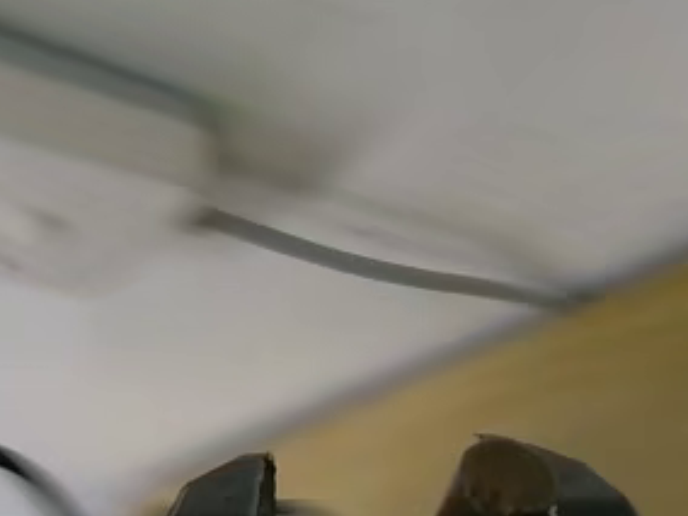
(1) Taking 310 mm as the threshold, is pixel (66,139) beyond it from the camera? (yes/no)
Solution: no
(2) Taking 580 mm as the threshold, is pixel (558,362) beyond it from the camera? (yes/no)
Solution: no
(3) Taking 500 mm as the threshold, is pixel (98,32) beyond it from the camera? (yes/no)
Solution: no
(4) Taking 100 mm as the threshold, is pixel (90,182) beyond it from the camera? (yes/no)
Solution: yes
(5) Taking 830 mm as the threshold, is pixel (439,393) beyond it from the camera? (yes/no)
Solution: no
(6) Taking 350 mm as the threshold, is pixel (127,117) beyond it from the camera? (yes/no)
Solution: no
